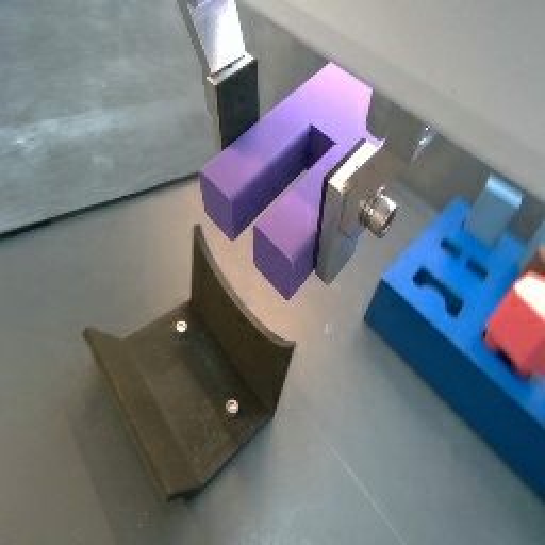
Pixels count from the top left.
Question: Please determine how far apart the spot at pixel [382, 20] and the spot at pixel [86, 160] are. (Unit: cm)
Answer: 39.2 centimetres

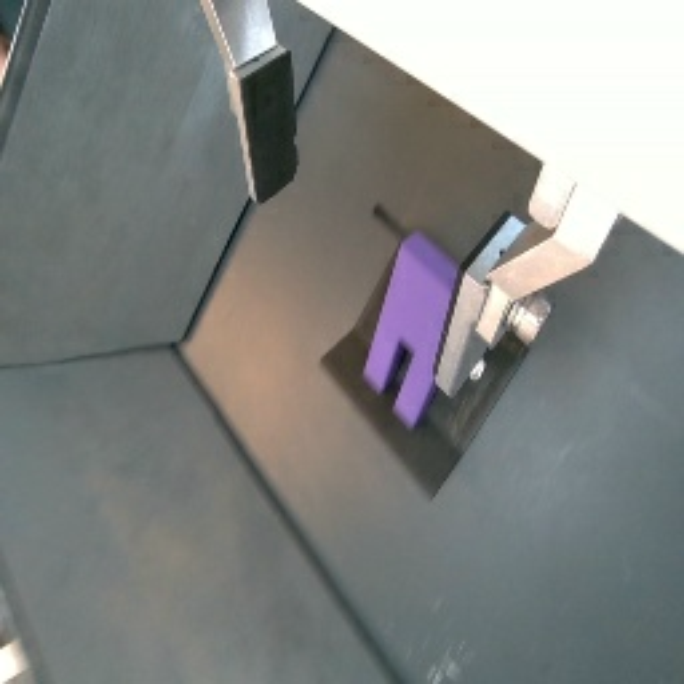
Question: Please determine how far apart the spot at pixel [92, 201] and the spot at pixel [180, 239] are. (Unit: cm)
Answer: 8.4 centimetres

